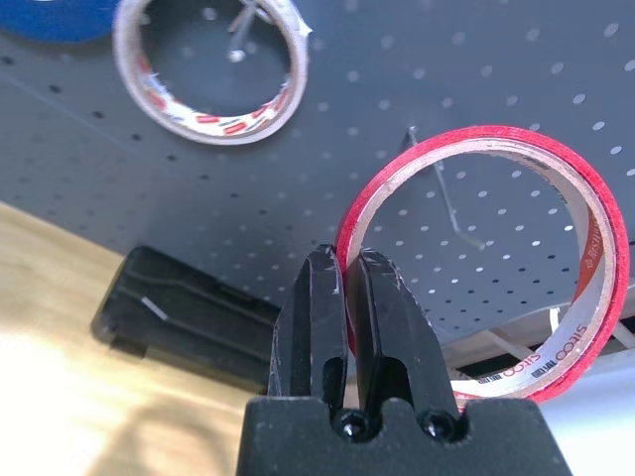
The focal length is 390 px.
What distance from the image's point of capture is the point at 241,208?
0.296 metres

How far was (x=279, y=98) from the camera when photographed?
8.25 inches

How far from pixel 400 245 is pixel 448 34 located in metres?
0.161

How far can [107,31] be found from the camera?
0.193 meters

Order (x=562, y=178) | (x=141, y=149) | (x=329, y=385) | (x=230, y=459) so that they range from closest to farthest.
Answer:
(x=329, y=385)
(x=562, y=178)
(x=141, y=149)
(x=230, y=459)

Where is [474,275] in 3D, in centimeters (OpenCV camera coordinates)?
(14.2, 3.0, 33.5)

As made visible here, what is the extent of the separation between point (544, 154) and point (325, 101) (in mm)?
134

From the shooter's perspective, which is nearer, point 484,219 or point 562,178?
point 562,178

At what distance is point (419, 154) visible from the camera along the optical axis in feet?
0.383

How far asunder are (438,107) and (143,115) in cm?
17.6

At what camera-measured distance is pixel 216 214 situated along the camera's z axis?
0.303m

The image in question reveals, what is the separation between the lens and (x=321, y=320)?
0.087 metres

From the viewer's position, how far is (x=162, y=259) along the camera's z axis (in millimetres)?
345

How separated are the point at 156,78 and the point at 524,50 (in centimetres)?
19.1

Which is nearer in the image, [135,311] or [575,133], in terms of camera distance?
[575,133]

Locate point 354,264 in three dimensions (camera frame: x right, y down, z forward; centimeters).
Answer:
(1.3, 0.7, 11.7)

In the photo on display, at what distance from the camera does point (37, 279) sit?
1.004 feet

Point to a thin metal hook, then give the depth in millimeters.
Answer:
(447, 207), 277 millimeters
